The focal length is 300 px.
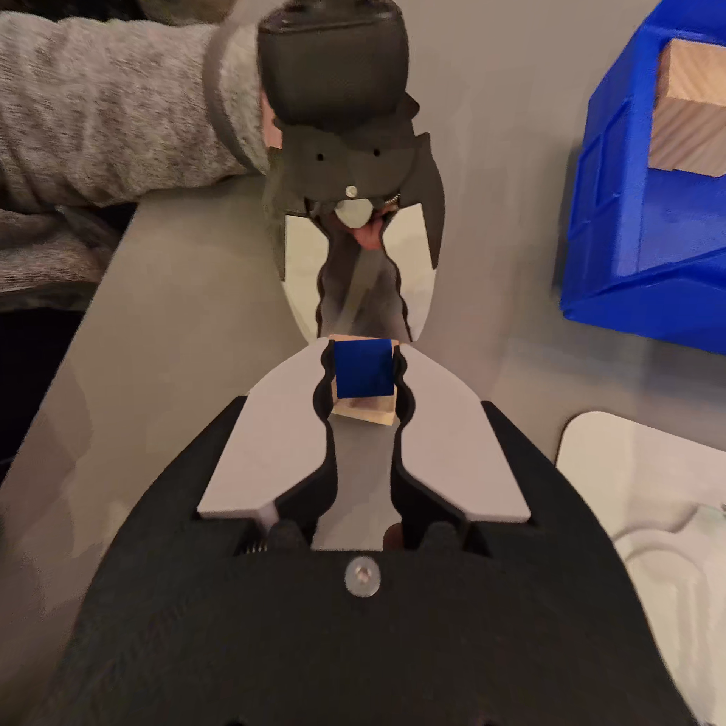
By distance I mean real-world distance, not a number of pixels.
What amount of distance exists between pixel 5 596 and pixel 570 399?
0.45 meters

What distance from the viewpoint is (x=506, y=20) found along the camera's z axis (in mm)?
317

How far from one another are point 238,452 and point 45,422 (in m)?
0.28

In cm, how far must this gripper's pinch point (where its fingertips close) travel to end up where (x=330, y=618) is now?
11.0

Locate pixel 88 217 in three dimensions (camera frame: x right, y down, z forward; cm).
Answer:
(-32.8, -17.5, 36.5)

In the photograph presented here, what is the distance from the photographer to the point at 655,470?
0.23 metres

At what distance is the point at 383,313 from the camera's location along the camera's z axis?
0.855 ft

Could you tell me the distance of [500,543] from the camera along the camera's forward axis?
0.06 meters

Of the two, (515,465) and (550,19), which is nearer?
(515,465)

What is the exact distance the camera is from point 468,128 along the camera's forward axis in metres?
0.29

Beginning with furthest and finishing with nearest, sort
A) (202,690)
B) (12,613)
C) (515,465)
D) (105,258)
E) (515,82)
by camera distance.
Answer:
(105,258), (515,82), (12,613), (515,465), (202,690)

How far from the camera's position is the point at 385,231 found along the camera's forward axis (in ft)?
0.60

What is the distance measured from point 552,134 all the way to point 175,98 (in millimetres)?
324

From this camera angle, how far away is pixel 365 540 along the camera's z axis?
8.96 inches

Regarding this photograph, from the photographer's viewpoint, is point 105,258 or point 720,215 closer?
point 720,215

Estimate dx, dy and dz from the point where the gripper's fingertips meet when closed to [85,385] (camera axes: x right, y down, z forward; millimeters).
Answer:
(-229, 26, 106)

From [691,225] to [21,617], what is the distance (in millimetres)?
590

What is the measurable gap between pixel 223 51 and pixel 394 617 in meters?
0.30

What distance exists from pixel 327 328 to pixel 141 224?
199 mm

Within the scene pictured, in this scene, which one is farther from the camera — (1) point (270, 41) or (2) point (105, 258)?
(2) point (105, 258)

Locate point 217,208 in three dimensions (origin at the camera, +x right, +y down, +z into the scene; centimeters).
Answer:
(-13.4, -14.2, 28.1)

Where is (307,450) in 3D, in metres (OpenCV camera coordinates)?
(-0.014, 0.022, 0.077)

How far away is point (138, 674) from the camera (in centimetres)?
4.0

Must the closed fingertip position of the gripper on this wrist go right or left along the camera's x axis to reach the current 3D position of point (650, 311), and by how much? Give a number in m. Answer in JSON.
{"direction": "right", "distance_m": 0.188}

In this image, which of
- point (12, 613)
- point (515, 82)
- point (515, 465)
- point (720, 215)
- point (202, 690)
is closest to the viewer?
point (202, 690)

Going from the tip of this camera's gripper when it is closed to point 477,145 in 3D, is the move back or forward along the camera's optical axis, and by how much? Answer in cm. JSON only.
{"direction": "forward", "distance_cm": 14.5}

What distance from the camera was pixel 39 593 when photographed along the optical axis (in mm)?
222
